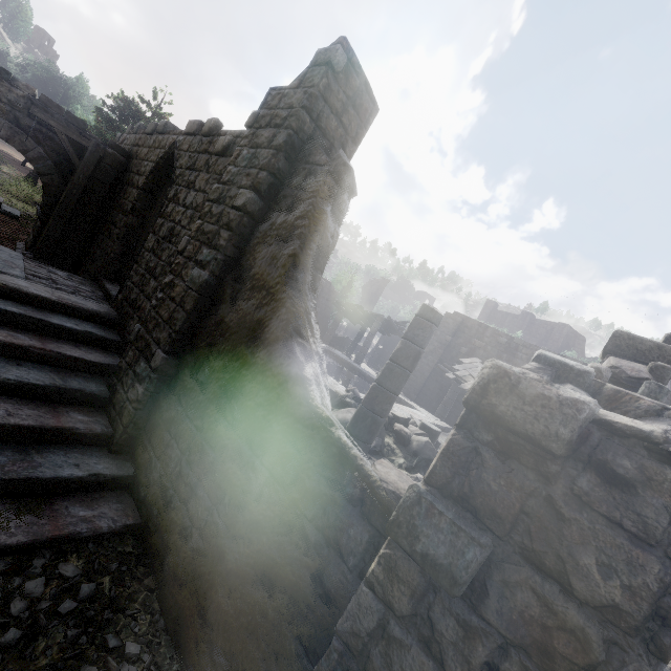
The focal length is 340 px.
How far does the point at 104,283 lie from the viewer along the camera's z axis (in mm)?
9094

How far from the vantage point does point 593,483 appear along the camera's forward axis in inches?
73.2

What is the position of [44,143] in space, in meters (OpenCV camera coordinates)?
(-8.03, -5.31, 9.26)

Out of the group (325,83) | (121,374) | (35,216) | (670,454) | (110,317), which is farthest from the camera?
(35,216)

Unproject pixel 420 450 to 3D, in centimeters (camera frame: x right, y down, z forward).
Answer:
(207, 279, 814)

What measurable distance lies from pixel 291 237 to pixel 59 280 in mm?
6813

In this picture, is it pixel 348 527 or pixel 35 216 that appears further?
pixel 35 216

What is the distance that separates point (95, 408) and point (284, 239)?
442cm

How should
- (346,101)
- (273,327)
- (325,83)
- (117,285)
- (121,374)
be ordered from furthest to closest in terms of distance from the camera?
1. (117,285)
2. (121,374)
3. (346,101)
4. (325,83)
5. (273,327)

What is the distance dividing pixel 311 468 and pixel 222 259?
348cm

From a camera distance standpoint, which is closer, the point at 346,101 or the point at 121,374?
the point at 346,101

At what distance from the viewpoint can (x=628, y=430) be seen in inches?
72.6

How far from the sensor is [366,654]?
2.30 m

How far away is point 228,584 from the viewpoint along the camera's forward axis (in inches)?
138

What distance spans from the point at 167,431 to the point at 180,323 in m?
1.66

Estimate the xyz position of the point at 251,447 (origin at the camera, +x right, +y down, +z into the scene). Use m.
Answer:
(-1.01, 1.33, 4.00)

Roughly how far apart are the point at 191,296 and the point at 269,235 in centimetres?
158

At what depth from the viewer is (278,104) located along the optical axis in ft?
18.1

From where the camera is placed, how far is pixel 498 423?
7.19 feet

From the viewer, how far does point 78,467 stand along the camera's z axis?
475 centimetres

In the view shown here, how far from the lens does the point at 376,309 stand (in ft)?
201

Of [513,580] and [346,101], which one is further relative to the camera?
[346,101]

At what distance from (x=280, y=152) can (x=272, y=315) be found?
8.58 ft
